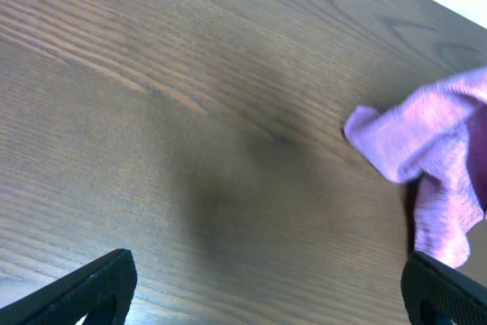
would 40 centimeters of forward travel leave the gripper short of the violet cloth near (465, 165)
Answer: no
Is the violet cloth rightward of where the gripper currently is?
Answer: yes
